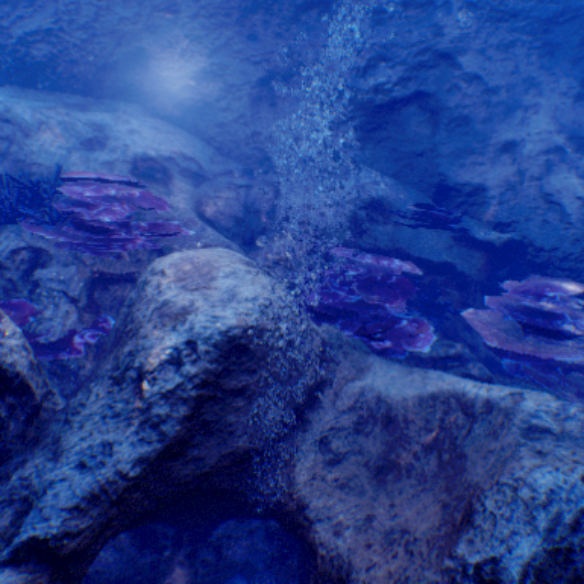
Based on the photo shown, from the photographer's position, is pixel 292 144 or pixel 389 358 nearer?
pixel 389 358

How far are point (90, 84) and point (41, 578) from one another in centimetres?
611

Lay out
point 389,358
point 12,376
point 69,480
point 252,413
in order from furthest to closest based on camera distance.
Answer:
point 389,358 > point 252,413 > point 12,376 > point 69,480

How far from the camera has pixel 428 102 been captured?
6423mm

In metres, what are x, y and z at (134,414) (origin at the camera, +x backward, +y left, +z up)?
(-3.09, 0.95, -0.72)

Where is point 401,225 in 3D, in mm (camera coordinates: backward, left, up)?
(-6532, -1496, 940)

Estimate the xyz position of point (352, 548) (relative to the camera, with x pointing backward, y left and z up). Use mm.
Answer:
(-3371, -396, -1621)

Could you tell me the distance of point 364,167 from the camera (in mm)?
6567

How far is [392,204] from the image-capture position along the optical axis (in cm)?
656

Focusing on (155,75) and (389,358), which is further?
(155,75)

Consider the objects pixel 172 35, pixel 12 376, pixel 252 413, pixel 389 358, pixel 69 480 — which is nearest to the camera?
pixel 69 480

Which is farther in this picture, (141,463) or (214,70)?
(214,70)

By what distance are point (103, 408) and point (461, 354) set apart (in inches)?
142

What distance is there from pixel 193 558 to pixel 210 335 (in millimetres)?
2251

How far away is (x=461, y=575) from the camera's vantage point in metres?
2.61

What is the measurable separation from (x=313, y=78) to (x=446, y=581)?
19.2 feet

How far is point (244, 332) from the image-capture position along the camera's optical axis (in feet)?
11.7

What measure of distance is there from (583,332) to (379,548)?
11.2 ft

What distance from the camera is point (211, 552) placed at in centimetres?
460

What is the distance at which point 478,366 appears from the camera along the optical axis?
16.8 ft

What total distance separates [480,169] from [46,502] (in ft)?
20.1

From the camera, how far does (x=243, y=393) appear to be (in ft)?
11.6

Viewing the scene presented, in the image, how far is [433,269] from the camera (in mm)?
6497
